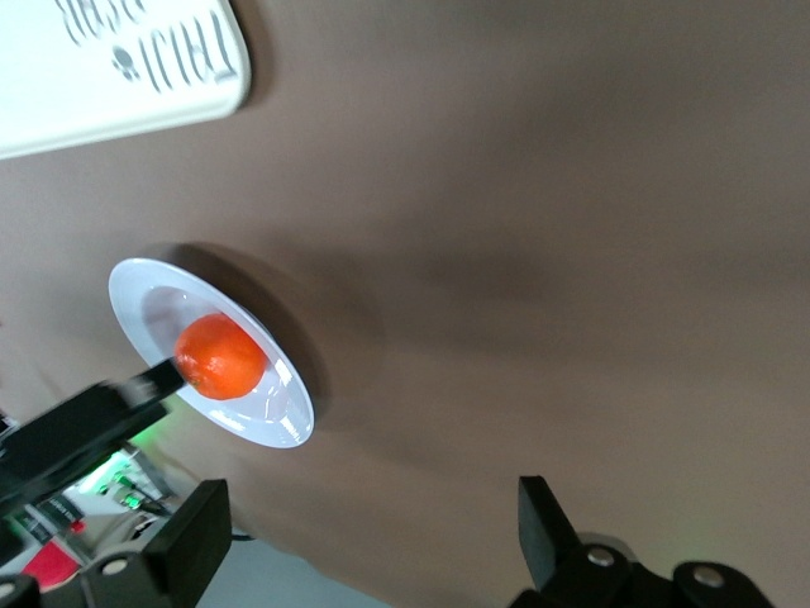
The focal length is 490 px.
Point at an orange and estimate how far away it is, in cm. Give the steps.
Position in the image: (218, 357)
Edges: (187, 328), (249, 390)
Apparent size = √((249 - 187)² + (390 - 328)²) = 88 px
Physical size ≈ 7.2 cm
Depth = focal length × physical size / apparent size = 490 × 7.2 / 88 = 40.1 cm
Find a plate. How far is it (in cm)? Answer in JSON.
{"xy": [158, 298], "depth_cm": 42.4}
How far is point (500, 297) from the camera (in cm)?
28.0
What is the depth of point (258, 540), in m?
0.93
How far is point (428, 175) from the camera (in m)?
0.25
